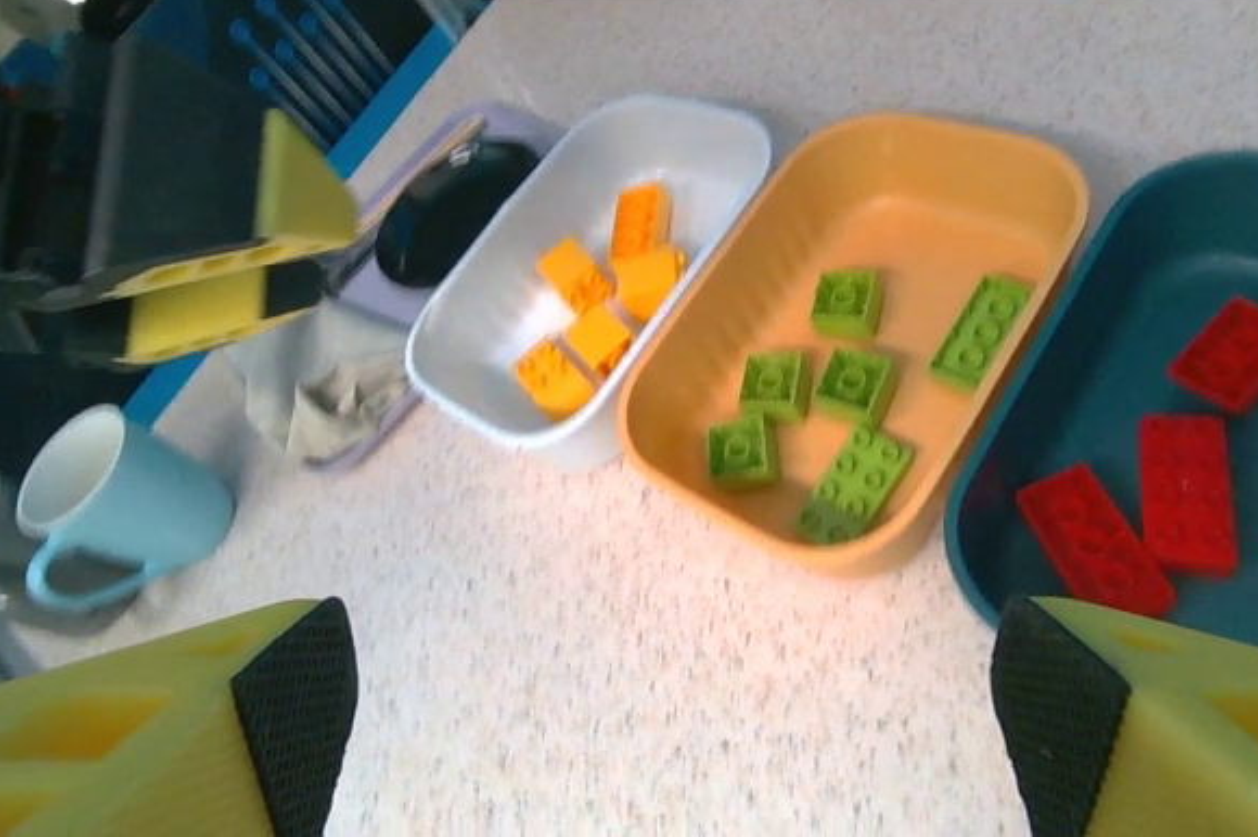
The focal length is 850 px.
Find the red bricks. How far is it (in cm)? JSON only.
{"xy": [1185, 491], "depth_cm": 34.5}
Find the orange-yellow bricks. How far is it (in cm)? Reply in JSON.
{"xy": [599, 335], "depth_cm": 50.6}
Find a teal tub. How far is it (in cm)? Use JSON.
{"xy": [1178, 248], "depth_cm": 40.9}
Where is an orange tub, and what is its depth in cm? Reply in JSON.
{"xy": [940, 209], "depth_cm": 48.9}
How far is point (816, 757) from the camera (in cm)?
36.4
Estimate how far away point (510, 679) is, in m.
0.44
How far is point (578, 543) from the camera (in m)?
0.47
